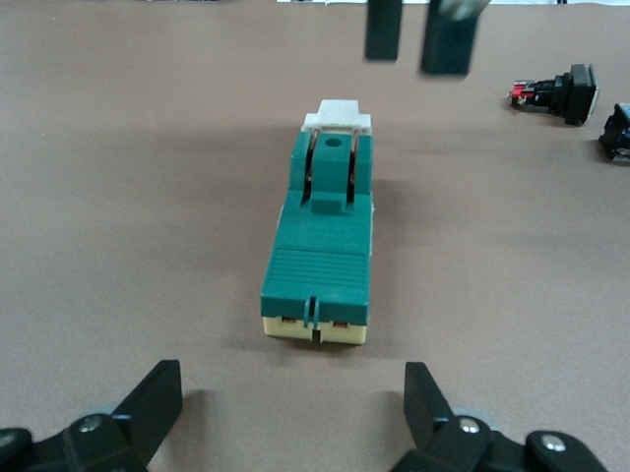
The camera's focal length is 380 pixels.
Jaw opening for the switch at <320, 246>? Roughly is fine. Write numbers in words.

Forty-three millimetres.

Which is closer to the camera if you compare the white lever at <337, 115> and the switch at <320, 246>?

The switch.

